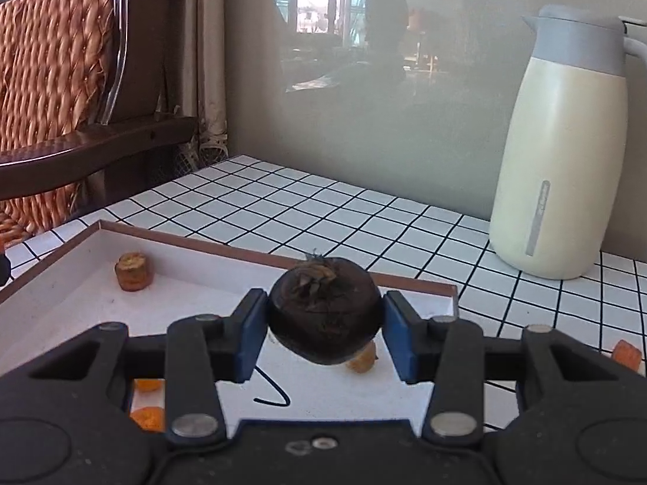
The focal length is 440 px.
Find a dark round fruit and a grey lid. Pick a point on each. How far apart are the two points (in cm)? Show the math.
Dark round fruit: pixel (325, 319), depth: about 12.6 cm
Grey lid: pixel (577, 13), depth: about 33.9 cm
Offset across the image: about 31.6 cm
Depth offset = 33.9 - 12.6 = 21.3 cm
Distance = sqrt(offset across the image^2 + depth offset^2) = sqrt(31.6^2 + 21.3^2) = 38.1 cm
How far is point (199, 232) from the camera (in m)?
0.490
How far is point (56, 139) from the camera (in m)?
0.576
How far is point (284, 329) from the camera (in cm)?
12.9
